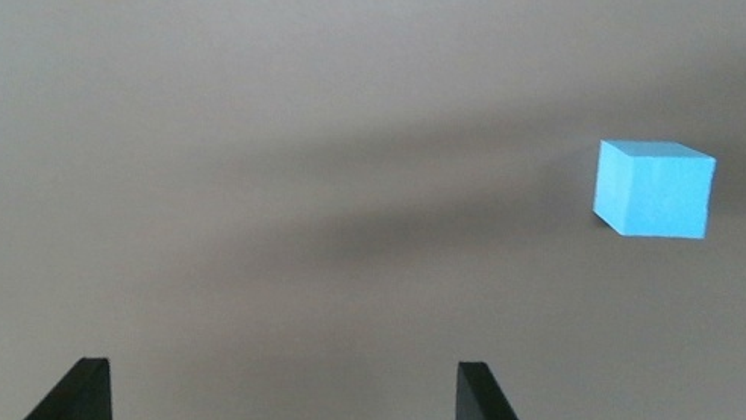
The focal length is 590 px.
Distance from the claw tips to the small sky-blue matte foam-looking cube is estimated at 0.349 m.
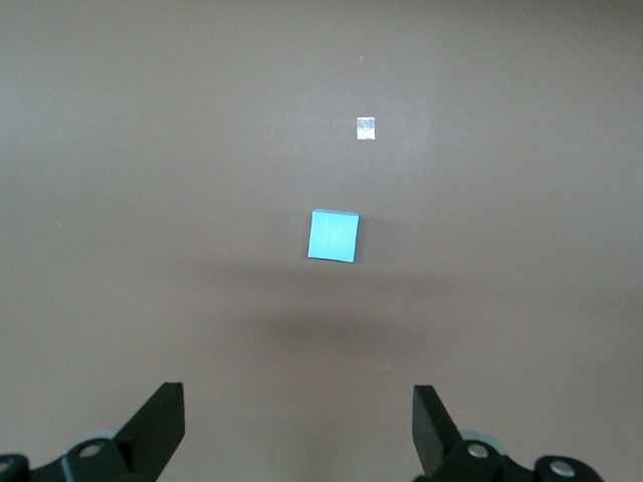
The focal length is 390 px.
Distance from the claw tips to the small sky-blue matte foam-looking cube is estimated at 0.355 m.
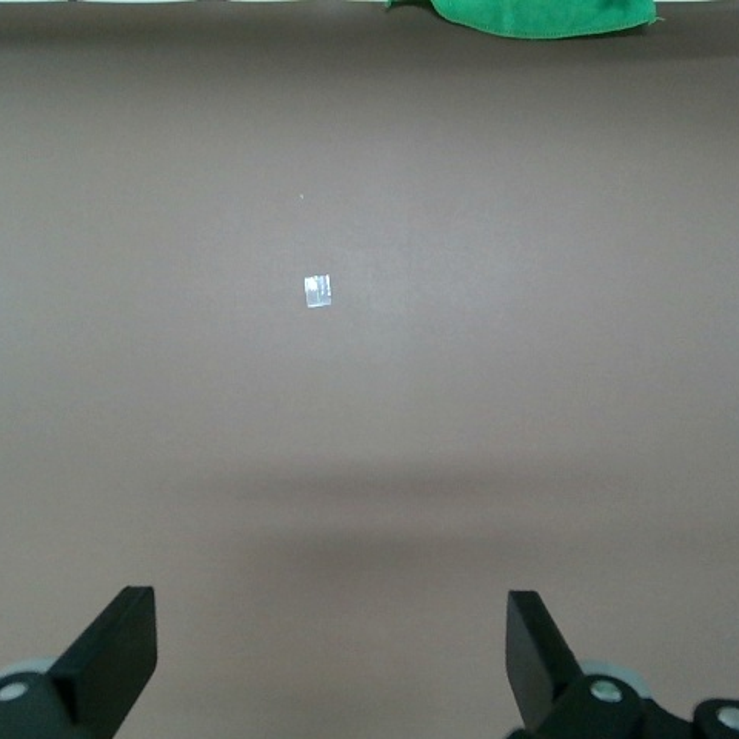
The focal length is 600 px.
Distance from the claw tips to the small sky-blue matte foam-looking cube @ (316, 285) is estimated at 0.443 m.
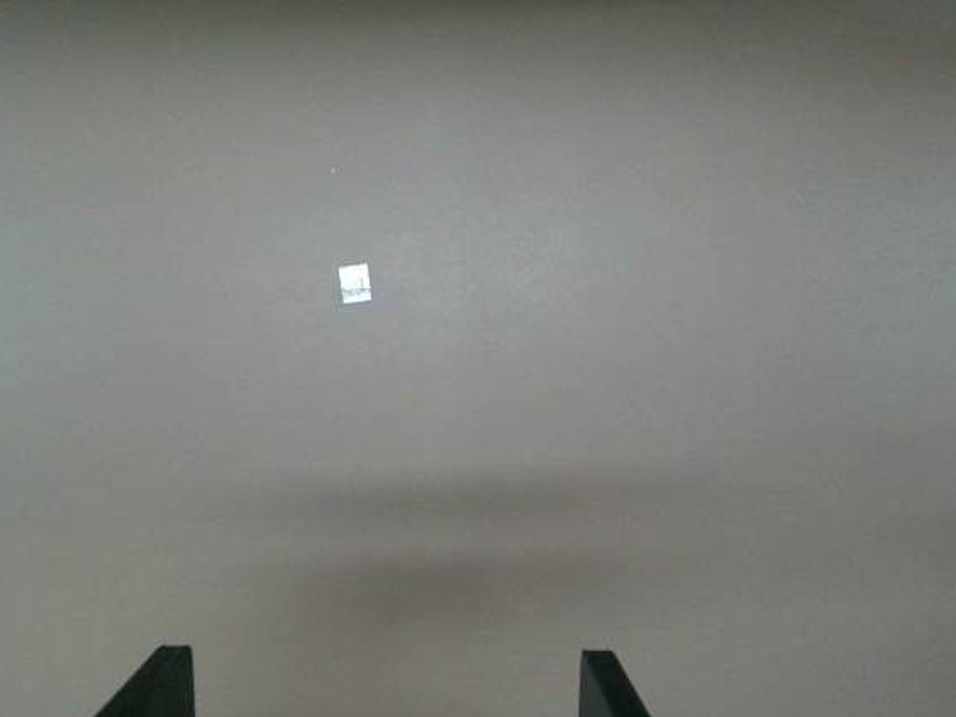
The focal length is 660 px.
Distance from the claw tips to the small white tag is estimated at 0.409 m.
